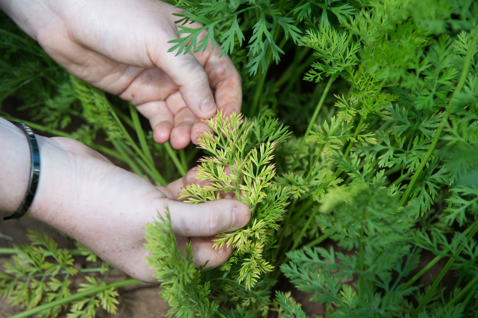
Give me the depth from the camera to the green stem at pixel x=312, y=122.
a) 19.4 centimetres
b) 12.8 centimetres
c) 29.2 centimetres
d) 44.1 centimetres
c) 29.2 centimetres
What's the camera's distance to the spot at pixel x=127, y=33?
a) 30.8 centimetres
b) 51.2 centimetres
a) 30.8 centimetres
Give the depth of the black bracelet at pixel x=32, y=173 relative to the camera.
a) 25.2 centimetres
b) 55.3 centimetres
a) 25.2 centimetres
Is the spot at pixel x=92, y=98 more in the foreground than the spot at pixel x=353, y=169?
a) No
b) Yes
a) No
